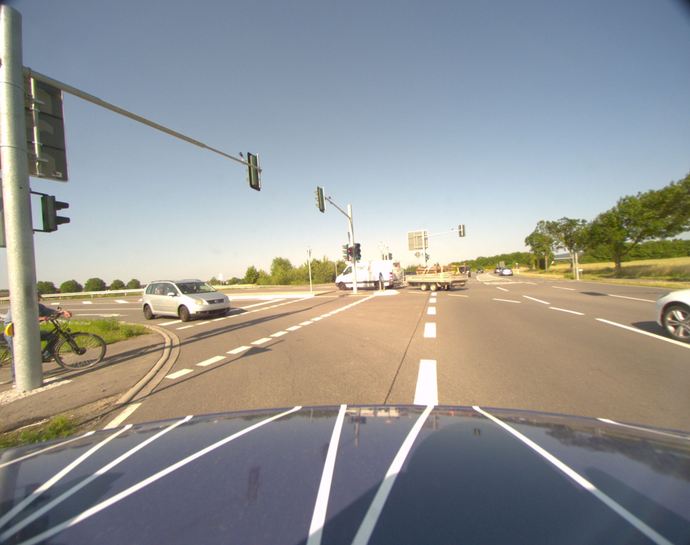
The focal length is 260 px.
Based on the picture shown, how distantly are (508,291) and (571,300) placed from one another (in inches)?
193

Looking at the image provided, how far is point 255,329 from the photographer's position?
8.20m

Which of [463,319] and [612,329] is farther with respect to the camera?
[463,319]

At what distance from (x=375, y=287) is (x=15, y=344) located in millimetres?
18169

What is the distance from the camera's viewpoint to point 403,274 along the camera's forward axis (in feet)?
64.4

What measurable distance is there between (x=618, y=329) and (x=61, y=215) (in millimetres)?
11756

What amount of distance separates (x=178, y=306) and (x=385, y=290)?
1368 centimetres

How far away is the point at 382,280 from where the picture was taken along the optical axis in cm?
1681

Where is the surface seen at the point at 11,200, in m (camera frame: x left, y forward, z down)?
(5.13, 3.95, -1.10)

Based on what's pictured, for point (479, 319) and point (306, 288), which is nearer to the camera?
point (479, 319)

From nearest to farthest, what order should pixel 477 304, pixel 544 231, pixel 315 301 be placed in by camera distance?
pixel 477 304, pixel 315 301, pixel 544 231

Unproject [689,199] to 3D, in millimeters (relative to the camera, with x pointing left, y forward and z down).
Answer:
(-25433, 19160, -5355)

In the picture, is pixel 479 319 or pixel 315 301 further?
pixel 315 301

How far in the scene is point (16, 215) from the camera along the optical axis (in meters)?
3.96

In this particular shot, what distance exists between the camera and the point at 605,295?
477 inches

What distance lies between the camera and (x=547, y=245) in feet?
189

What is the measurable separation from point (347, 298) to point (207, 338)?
360 inches

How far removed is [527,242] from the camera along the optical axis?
6839cm

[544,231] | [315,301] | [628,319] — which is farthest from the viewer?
[544,231]

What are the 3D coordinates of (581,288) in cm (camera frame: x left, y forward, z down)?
(-1467, 1600, 101)

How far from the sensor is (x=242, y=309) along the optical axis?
13518 mm

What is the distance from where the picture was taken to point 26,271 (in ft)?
13.2

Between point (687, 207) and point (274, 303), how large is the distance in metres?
35.8
